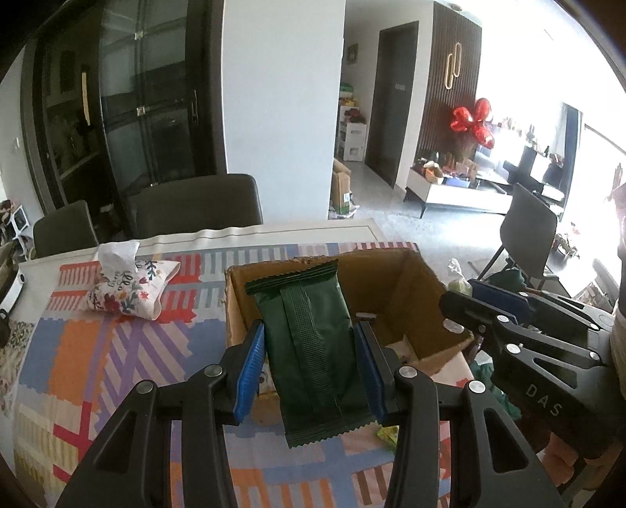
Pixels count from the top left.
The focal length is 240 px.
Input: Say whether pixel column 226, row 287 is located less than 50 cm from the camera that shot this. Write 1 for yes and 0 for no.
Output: 1
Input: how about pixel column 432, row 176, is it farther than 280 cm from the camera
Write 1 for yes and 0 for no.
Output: 0
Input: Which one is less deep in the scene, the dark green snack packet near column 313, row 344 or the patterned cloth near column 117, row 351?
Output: The dark green snack packet
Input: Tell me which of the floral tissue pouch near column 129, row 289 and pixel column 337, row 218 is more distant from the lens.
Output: Pixel column 337, row 218
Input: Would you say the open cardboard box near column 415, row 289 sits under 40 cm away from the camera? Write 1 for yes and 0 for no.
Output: 1
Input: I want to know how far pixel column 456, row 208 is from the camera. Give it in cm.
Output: 212.3 cm
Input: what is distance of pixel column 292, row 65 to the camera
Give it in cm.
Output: 85.9 cm
